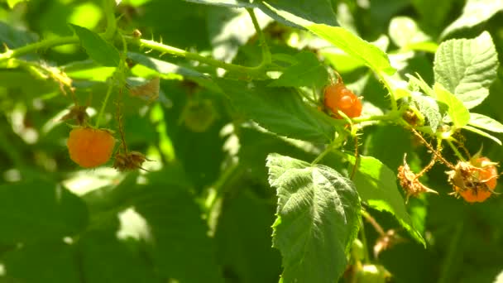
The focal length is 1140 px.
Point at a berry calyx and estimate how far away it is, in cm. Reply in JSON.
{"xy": [474, 179], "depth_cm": 41.4}
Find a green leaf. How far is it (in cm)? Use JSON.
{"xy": [279, 110], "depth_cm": 41.0}
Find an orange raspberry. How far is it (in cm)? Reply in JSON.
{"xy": [90, 146], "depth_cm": 41.5}
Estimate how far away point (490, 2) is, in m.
0.526
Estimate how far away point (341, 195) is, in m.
0.386
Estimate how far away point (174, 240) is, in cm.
52.6
